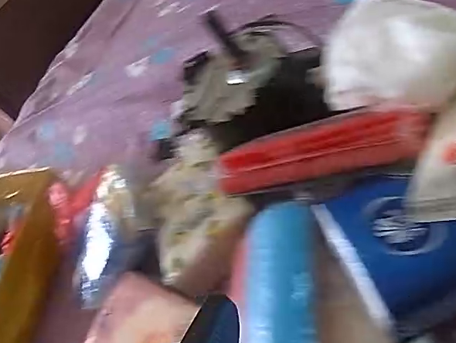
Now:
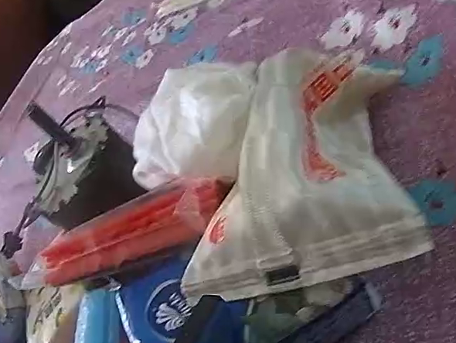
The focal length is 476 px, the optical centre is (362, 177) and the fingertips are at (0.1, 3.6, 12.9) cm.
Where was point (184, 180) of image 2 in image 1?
[394, 103]
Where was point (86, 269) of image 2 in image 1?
[277, 179]
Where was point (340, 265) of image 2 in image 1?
out of view
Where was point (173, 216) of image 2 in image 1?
[386, 136]
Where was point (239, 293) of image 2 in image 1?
out of view
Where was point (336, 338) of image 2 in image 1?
out of view
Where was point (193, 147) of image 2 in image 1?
[417, 73]
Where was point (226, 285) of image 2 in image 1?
out of view
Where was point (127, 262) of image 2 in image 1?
[326, 176]
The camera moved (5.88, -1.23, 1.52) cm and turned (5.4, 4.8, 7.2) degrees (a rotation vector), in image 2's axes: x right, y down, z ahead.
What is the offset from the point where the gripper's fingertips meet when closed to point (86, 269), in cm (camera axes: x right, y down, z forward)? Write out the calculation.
Match in image 1: (277, 179)
Lens distortion: too large to triangulate
Depth by eye ≈ 15.7 cm
Right of the camera ≈ -10.5 cm
Down from the camera ≈ 3.5 cm
Offset = (right, down, depth) − fingertips = (-10.5, 3.5, 15.7) − (0.1, 3.6, 12.9) = (-10.6, -0.1, 2.8) cm
Would the fingertips close on that exact spot? no
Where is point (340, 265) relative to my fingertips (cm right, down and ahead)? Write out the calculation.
Match in image 1: out of view, so can't triangulate
Depth by eye ≈ 12.7 cm
Right of the camera = (x − centre x) × depth / focal length = (340 − 362) × 12.7 / 476 = -0.6 cm
Down from the camera = (y − centre y) × depth / focal length = (265 − 177) × 12.7 / 476 = 2.3 cm
Offset = (right, down, depth) − fingertips = (-0.6, 2.3, 12.7) − (0.1, 3.6, 12.9) = (-0.7, -1.3, -0.2) cm
Would the fingertips close on that exact spot? maybe
